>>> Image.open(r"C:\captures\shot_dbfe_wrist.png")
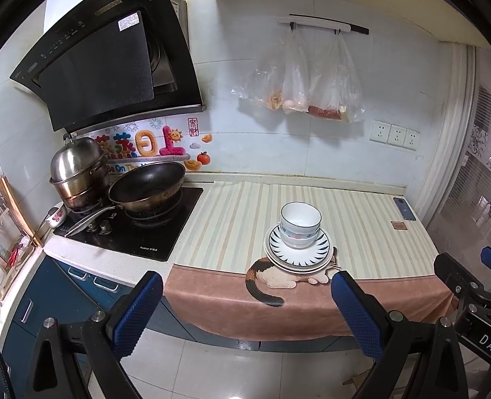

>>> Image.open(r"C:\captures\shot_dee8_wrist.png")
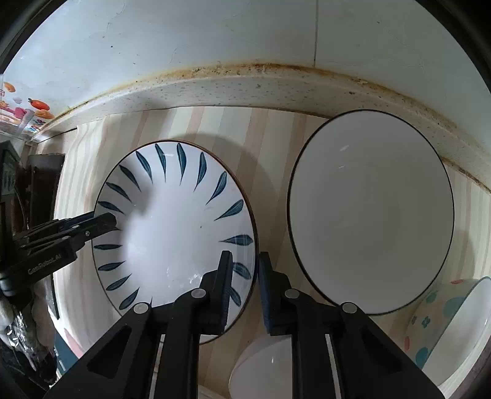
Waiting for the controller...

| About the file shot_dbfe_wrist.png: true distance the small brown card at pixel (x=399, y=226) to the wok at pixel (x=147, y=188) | 101 centimeters |
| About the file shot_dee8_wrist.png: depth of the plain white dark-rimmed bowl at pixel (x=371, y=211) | 12 centimeters |
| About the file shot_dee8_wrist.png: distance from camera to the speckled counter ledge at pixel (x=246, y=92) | 13 centimeters |
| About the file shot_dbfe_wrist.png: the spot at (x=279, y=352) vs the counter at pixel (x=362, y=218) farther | the spot at (x=279, y=352) |
